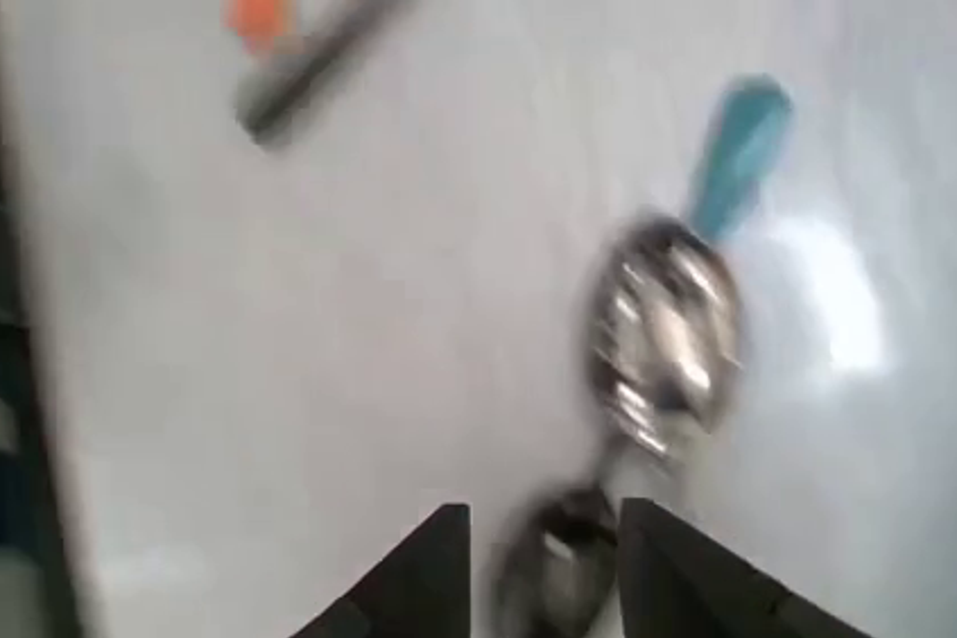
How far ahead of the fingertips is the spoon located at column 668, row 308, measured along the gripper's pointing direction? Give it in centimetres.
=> Something like 10.9cm.
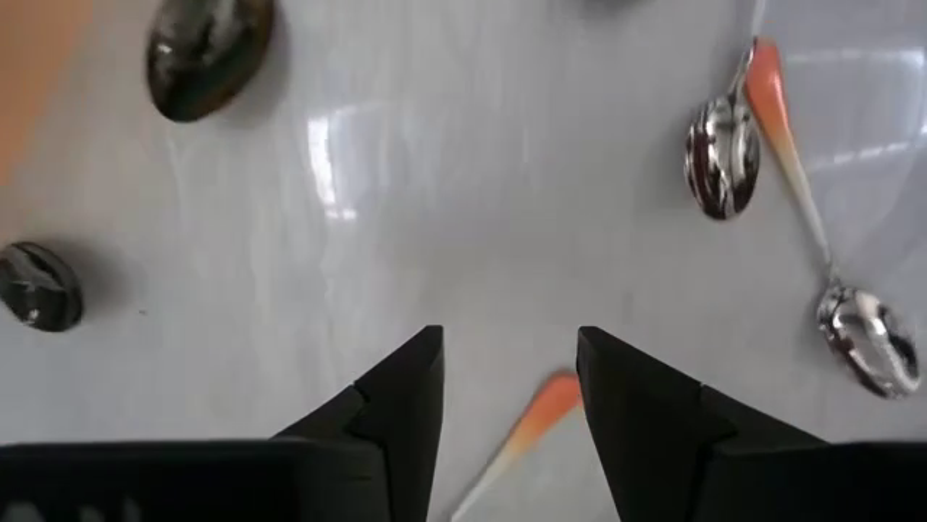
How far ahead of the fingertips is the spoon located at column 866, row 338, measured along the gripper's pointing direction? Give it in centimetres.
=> Something like 9.6cm.
